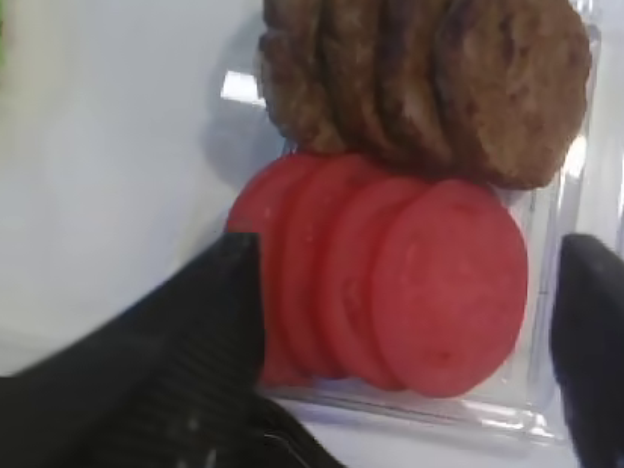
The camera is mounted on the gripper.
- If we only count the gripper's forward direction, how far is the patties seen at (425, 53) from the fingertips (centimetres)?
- 15.8 centimeters
